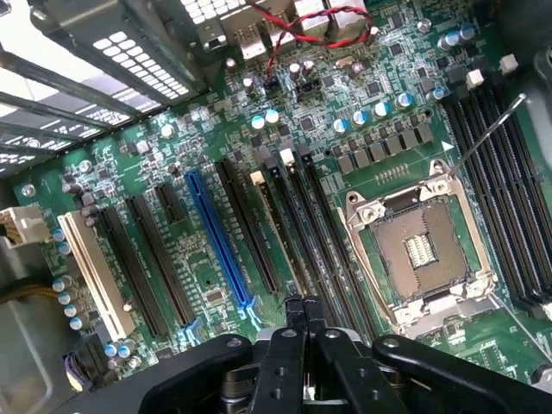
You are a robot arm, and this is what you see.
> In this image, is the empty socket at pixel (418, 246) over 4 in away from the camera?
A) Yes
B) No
A) Yes
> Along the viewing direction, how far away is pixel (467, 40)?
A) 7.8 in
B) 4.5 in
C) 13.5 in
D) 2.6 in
A) 7.8 in
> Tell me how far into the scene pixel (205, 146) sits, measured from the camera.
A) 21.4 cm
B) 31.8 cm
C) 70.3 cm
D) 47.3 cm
A) 21.4 cm
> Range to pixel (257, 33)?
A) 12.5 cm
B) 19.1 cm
B) 19.1 cm
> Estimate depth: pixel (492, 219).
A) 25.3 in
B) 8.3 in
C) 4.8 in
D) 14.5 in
B) 8.3 in
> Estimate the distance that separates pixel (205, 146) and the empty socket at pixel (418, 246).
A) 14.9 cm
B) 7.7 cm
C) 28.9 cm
A) 14.9 cm
